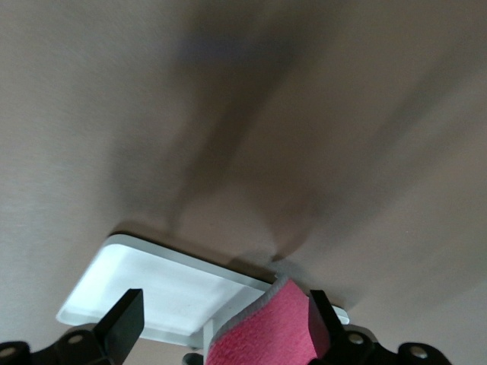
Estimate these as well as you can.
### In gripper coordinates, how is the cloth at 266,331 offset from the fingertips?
right by 0.9 inches; down by 1.3 inches; forward by 0.9 inches

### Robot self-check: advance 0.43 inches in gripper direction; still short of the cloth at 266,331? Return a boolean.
true

